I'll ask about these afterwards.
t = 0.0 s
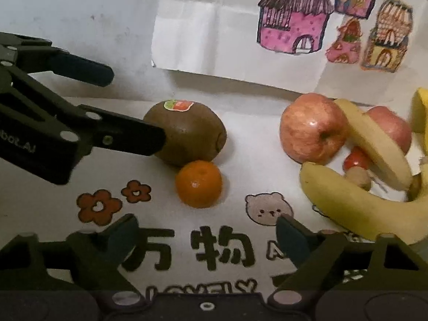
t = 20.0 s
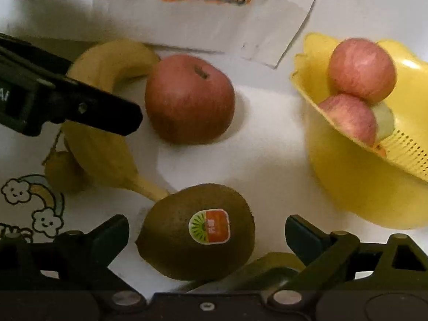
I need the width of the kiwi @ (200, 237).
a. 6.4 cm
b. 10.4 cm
a. 6.4 cm
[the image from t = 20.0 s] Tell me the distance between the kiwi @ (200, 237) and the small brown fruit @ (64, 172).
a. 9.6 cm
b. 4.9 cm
a. 9.6 cm
